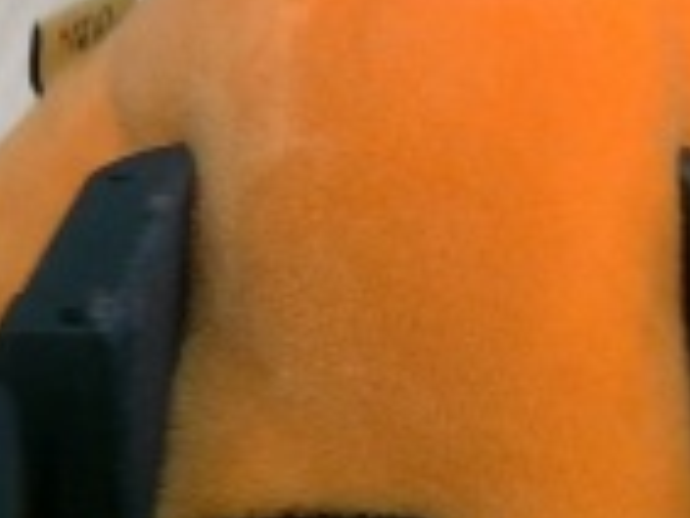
Q1. what is distance of point <207, 442> to the camera
Answer in metres.
A1. 0.088 m

Q2. distance from camera to point <276, 178>, in metres?
A2. 0.093 m

Q3. State how much farther from the camera the orange plush toy @ <516, 178> is than point <105, 310>. Answer in metres.
A3. 0.022 m

Q4. Give the depth of point <173, 100> relative to the camera. Answer in metres.
A4. 0.107 m

Q5. dist point <276, 178> to the orange plush toy @ <516, 178>, in metres?
A5. 0.021 m

Q6. Which lies at the greater depth: point <51, 408> or point <619, 163>?
A6. point <619, 163>

Q7. camera to point <511, 227> distance pls
Answer in metres.
A7. 0.091 m

